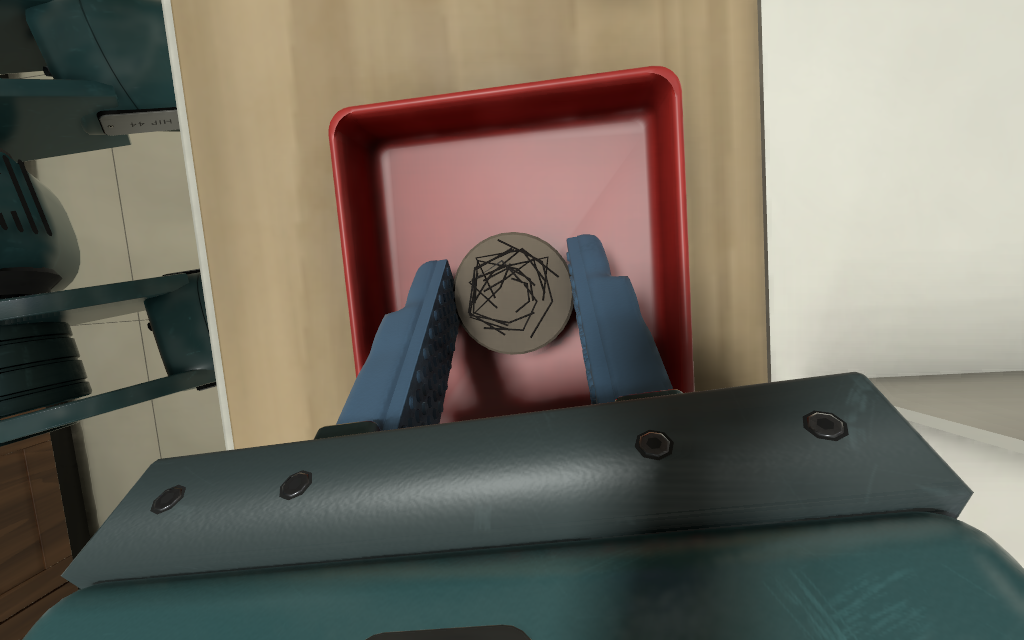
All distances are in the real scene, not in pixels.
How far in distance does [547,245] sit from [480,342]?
1.50 inches

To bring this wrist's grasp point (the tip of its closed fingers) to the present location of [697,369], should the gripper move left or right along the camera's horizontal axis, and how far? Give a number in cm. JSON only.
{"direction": "right", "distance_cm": 6.9}

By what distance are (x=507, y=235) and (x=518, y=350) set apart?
0.122 feet

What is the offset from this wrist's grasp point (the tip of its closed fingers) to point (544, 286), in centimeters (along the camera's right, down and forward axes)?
(1.0, 0.5, -0.9)

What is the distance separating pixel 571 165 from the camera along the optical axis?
161 mm

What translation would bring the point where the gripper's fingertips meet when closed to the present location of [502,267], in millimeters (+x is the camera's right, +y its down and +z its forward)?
(-3, -1, -8)

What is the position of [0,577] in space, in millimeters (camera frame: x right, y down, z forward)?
(-1083, 545, 953)

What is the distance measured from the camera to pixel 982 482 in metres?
0.157

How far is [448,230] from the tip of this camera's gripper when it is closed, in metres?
0.035

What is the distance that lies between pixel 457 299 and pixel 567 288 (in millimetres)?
36

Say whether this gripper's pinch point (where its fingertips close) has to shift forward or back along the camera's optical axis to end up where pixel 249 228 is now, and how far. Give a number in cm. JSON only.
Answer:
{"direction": "forward", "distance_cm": 3.1}

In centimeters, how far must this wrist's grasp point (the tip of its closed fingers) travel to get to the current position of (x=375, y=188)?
6.4

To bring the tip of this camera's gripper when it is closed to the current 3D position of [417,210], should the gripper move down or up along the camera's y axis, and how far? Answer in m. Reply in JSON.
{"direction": "up", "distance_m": 0.026}

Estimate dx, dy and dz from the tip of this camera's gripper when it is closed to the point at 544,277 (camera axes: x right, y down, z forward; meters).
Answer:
(0.010, 0.002, -0.008)

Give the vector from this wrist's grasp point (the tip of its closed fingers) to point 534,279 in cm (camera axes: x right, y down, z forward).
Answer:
(0.7, 0.3, -0.8)

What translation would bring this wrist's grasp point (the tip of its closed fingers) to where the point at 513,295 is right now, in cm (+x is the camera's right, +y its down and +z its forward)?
(0.1, 0.8, -0.7)

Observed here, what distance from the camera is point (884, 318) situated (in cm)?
15.5

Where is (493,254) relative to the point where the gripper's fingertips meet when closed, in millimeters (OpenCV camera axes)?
(-6, -6, -8)

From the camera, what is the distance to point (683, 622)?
0.041m

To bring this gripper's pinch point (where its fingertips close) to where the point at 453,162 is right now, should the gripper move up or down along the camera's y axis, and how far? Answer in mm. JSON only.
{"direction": "up", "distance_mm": 43}
